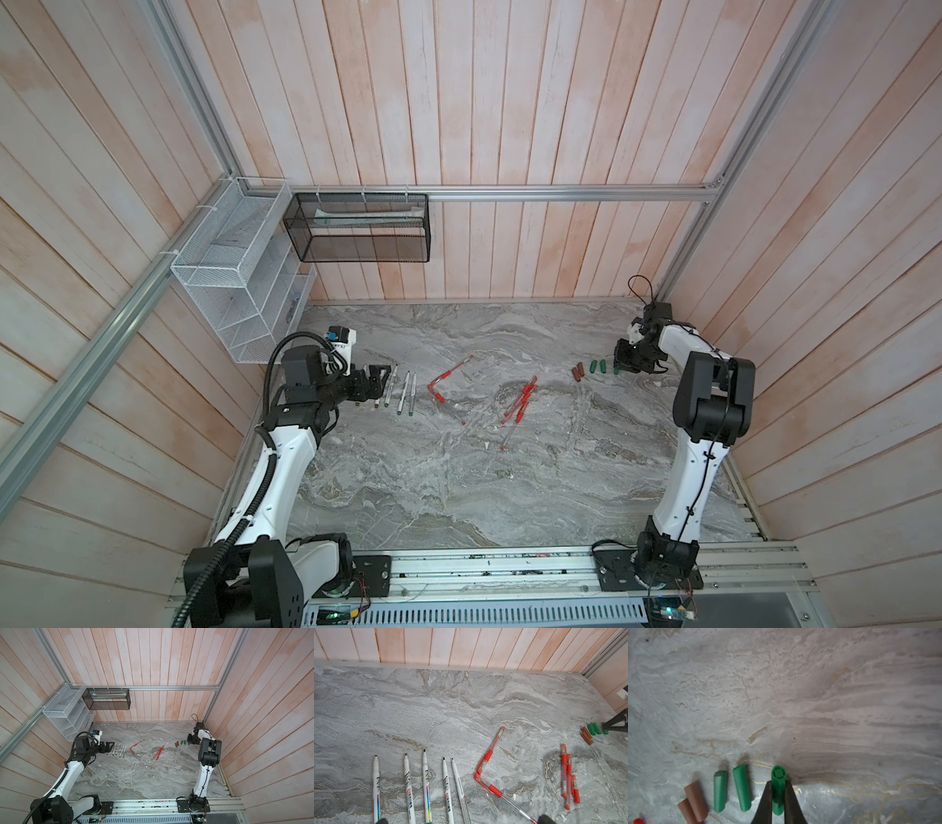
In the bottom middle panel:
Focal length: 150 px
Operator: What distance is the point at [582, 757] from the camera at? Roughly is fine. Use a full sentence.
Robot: In this image, the depth of the point at [582, 757] is roughly 46 cm.
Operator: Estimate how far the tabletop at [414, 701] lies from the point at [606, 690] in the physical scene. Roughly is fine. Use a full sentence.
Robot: Measured in 3D, the distance from the point at [606, 690] to the tabletop at [414, 701] is 86 cm.
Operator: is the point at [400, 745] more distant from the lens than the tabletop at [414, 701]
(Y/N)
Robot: N
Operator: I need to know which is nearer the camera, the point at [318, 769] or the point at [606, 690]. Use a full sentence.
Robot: Out of the point at [318, 769] and the point at [606, 690], closest to the camera is the point at [318, 769].
